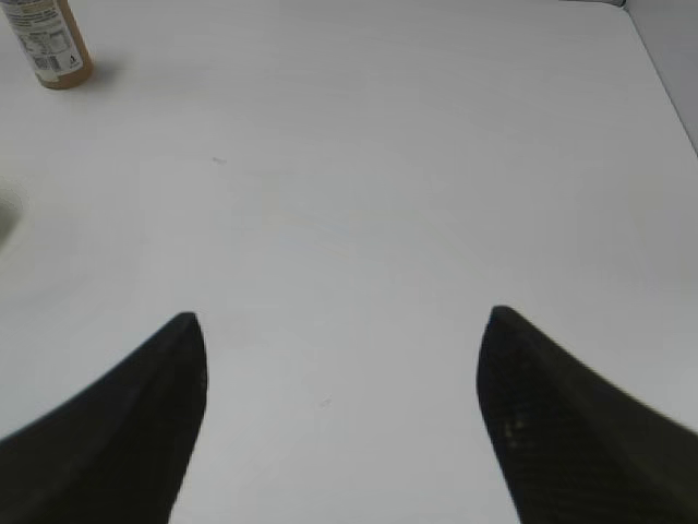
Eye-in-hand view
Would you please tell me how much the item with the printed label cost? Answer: Sorry, the photo can't show its price.
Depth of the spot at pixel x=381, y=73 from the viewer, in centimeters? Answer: 52.0
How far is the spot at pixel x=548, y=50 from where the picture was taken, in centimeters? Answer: 54.9
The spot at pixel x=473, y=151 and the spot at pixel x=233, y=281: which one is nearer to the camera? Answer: spot at pixel x=233, y=281
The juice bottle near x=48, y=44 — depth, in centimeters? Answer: 46.1
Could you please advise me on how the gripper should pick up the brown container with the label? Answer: Please grip it gently but firmly around its sides and keep it upright while lifting.
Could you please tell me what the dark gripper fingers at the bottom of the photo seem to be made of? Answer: They seem to be made of black plastic or rubber.
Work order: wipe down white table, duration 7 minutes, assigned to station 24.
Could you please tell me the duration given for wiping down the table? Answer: 7 minutes.
